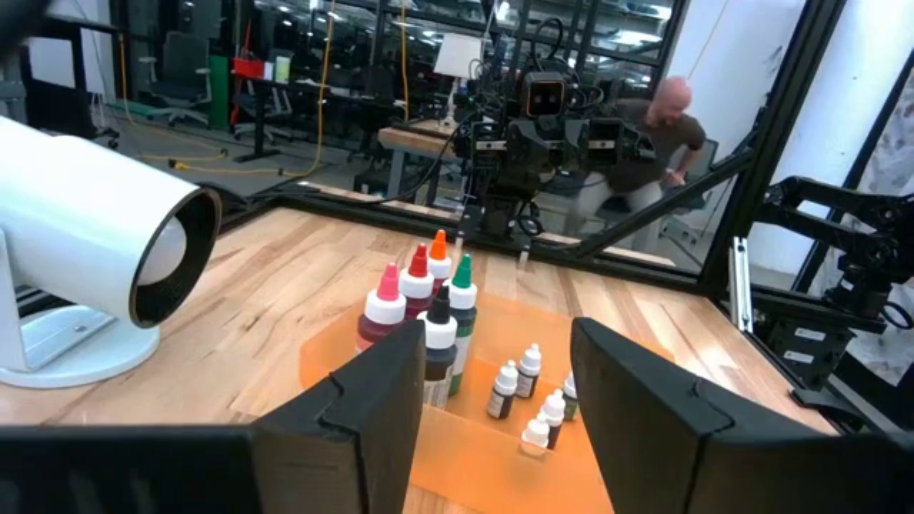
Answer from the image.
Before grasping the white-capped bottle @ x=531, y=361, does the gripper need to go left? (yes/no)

No.

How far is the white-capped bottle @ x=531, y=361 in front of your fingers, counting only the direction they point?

About 254 mm, forward only.

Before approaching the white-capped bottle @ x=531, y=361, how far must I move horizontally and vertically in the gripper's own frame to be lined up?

Go 51 mm to the right and 166 mm down.

